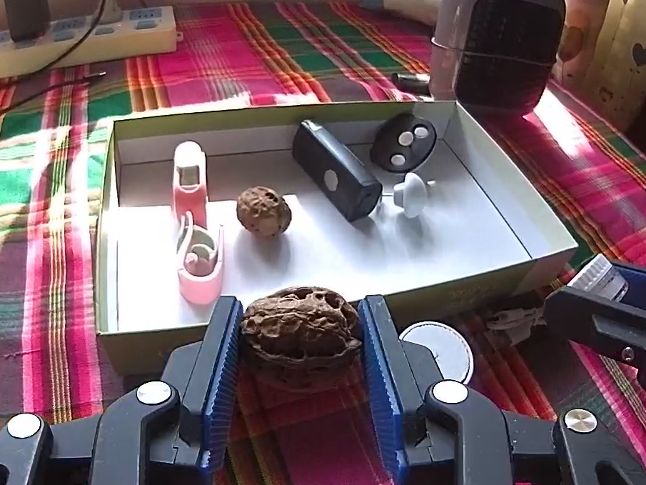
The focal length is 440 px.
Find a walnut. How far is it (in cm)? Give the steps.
Position in the image: (262, 211)
Edges: (238, 196), (287, 226)
Size in pixels = √((287 − 238)² + (226 − 196)²) = 57 px
Actual size ≈ 3.0 cm
Distance from the camera = focal length × actual size ÷ size in pixels = 440 × 3.0 ÷ 57 = 23.2 cm
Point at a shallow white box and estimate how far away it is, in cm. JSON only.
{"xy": [484, 241], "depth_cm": 25.3}
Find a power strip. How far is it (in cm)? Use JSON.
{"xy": [147, 31], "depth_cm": 37.9}
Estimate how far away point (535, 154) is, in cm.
33.8
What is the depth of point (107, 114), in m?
0.311
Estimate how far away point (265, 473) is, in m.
0.147
